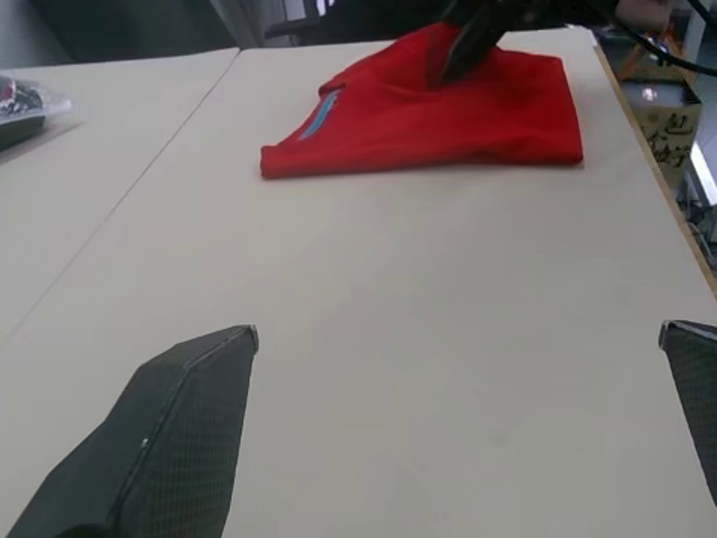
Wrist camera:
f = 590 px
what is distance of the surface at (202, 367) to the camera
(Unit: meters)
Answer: Approximately 0.078 meters.
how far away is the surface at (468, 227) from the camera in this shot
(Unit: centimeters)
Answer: Approximately 36.6 centimeters.
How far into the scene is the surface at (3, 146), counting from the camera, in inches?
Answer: Approximately 22.0 inches.
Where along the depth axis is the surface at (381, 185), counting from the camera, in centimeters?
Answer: Approximately 42.0 centimeters.
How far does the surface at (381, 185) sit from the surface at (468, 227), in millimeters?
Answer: Approximately 82 millimeters.
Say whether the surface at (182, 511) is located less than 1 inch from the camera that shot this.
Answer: No.
